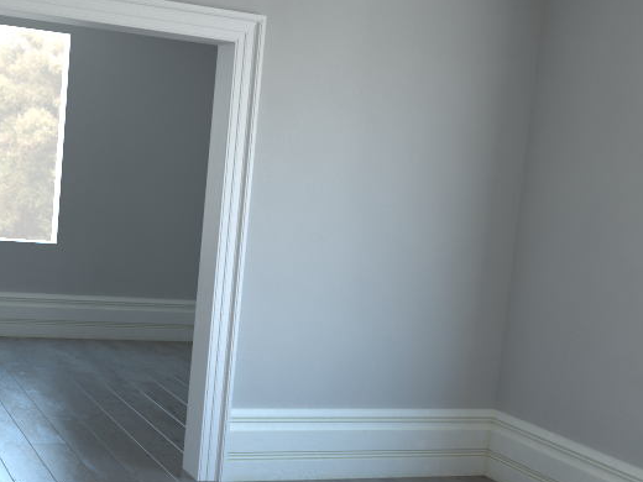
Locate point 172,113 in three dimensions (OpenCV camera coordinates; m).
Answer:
(-1.24, -1.06, 9.14)

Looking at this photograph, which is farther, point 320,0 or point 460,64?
point 460,64

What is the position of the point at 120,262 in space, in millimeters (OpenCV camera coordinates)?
(-1670, 180, 9057)

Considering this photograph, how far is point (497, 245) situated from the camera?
5786mm

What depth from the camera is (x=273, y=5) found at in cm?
514

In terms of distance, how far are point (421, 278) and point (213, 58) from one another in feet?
14.0

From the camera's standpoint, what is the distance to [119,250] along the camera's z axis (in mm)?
9048

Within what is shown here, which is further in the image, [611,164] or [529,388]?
[529,388]

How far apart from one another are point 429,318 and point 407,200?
0.62 meters

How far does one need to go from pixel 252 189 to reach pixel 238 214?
0.14m

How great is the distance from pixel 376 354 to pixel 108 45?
4421 mm

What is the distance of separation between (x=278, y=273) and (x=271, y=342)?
34 cm

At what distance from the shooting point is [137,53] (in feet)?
29.4

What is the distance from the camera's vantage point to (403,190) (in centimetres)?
552

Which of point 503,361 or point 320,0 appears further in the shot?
point 503,361

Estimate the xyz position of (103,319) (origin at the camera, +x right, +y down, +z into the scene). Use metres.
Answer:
(-1.81, 0.65, 8.99)

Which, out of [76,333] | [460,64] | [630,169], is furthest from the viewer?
[76,333]

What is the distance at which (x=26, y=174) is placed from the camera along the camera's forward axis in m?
11.0

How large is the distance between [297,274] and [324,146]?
63 centimetres

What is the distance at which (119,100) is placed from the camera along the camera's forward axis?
894 centimetres

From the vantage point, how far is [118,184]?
8.99 m

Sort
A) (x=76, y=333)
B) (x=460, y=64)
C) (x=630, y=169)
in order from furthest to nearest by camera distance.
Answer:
1. (x=76, y=333)
2. (x=460, y=64)
3. (x=630, y=169)

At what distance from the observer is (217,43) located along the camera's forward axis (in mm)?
5193
